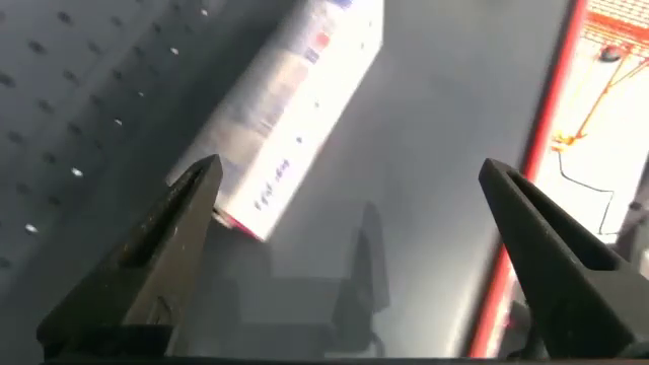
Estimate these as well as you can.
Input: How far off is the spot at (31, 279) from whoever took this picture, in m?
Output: It's roughly 0.217 m from the lens.
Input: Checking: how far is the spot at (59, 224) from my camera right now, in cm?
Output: I'd say 23.2 cm.
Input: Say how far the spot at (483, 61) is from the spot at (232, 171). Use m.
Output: It comes to 0.223 m.
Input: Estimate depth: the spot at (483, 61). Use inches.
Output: Approximately 10.5 in.
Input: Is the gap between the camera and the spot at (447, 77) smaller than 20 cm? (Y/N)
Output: N.
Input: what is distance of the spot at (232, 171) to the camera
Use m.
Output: About 0.171 m.
